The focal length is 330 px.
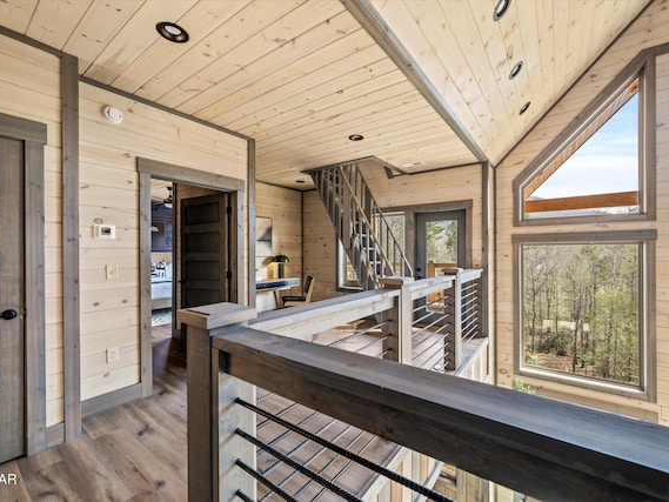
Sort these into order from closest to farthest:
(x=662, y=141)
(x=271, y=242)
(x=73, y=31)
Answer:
(x=73, y=31), (x=662, y=141), (x=271, y=242)

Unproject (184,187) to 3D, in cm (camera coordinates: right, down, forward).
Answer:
(-194, -82, 426)

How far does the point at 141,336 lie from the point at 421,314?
376 centimetres

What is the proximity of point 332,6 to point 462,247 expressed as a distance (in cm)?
374

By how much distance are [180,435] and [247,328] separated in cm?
171

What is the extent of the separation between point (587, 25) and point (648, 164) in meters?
1.70

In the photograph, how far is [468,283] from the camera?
429cm

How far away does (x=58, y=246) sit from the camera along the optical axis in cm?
218

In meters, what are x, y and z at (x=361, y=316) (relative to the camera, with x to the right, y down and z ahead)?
(0.15, 0.35, 1.73)

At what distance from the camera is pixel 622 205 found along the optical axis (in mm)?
3754

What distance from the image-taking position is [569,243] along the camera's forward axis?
404cm

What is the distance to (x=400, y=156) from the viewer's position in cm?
423

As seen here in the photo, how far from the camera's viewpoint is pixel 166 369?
11.2ft

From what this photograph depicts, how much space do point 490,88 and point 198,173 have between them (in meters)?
2.80

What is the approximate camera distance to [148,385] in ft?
9.14

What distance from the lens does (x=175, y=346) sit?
4219 mm

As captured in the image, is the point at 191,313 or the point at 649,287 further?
the point at 649,287

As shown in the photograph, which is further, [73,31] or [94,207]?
[94,207]

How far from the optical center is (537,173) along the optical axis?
4.29 meters

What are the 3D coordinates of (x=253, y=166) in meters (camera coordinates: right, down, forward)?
(-0.90, -0.94, 3.66)

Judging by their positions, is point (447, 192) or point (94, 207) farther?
point (447, 192)

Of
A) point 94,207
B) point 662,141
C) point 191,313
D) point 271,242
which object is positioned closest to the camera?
point 191,313

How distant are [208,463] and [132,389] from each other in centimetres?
212
